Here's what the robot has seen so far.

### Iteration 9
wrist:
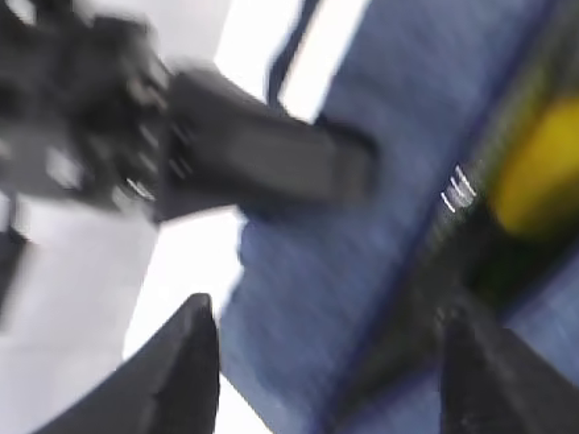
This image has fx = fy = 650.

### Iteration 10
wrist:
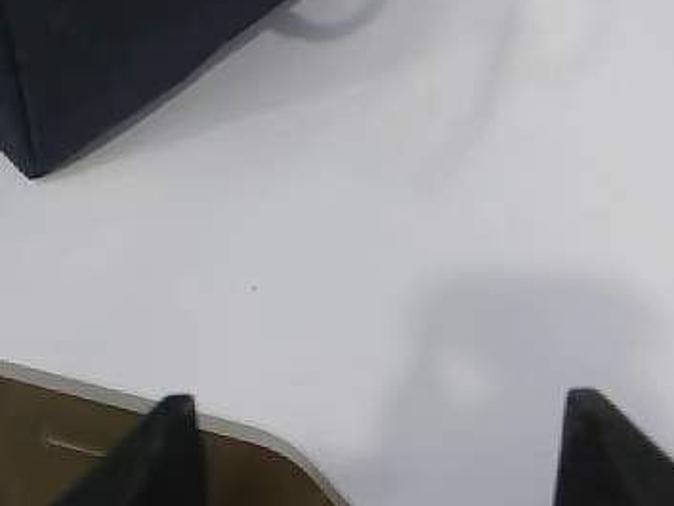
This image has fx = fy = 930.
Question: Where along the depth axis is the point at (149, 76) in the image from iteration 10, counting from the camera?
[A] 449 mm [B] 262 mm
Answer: A

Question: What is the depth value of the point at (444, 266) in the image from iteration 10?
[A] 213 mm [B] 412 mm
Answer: B

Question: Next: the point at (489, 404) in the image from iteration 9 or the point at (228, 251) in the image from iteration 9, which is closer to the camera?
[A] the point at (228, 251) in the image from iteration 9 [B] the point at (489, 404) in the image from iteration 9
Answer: B

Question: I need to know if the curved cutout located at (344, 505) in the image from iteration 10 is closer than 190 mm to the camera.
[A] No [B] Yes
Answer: A

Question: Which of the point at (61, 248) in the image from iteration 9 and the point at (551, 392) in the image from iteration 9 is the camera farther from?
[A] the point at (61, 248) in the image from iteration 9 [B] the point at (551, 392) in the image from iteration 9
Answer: A

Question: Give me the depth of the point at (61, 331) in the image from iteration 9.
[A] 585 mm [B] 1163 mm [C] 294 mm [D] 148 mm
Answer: A

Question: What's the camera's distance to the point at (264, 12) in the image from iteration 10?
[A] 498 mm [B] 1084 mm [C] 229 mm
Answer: A

